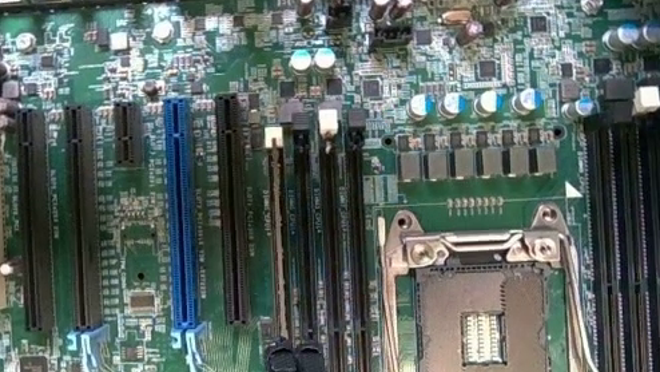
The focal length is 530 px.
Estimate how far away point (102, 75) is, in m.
0.217
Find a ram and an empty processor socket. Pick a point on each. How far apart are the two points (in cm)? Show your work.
Ram: pixel (279, 236), depth ≈ 20.7 cm
Empty processor socket: pixel (481, 331), depth ≈ 20.4 cm
Gap in the image plane ≈ 8.7 cm
Depth gap = 20.7 - 20.4 = 0.3 cm
Distance = √(gap in the image plane² + depth gap²) = √(8.7² + 0.3²) = 8.7 cm
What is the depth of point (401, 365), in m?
0.206
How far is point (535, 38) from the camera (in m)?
0.206
